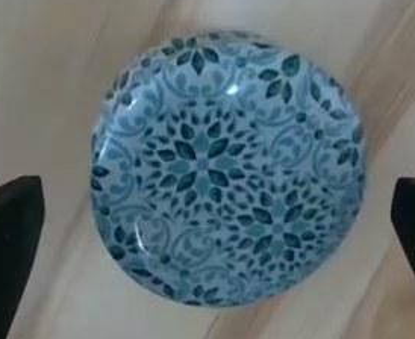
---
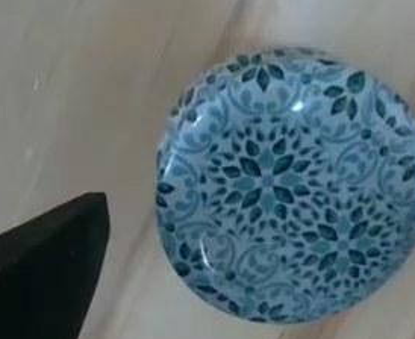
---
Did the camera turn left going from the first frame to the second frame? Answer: Yes
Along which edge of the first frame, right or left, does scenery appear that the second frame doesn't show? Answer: Right
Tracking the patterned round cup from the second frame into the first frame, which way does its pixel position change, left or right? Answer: Left
